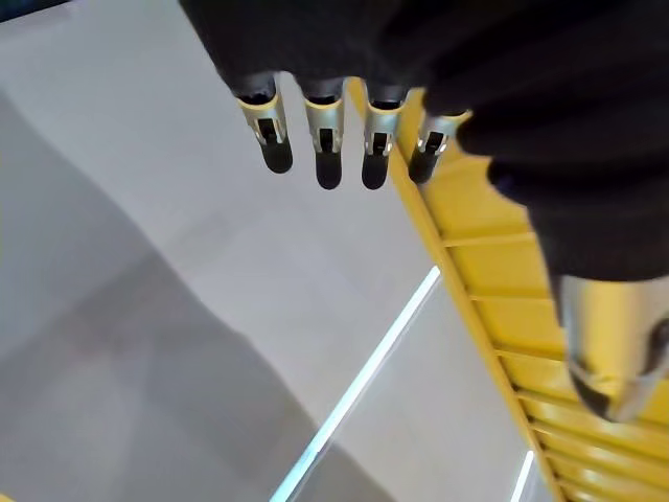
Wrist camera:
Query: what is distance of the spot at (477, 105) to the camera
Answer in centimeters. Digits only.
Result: 6.7
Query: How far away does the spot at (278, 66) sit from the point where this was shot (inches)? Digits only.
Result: 3.1
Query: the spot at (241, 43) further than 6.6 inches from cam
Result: Nope.
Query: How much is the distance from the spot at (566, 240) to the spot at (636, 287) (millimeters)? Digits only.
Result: 32
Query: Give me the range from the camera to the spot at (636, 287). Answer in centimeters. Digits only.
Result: 9.2
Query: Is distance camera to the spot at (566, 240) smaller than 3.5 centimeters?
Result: Nope.
